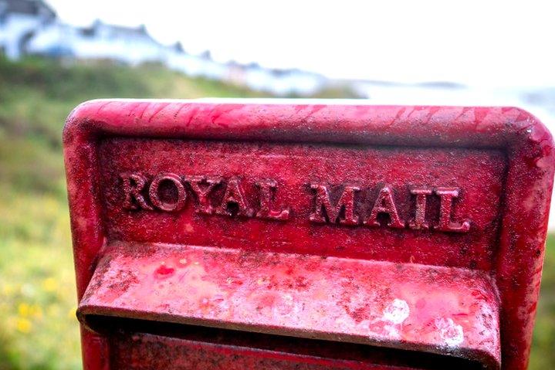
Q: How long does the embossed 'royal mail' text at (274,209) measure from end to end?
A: I make the embossed 'royal mail' text at (274,209) about 18.7cm.
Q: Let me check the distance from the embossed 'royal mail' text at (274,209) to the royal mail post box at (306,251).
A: Just about 2.9cm.
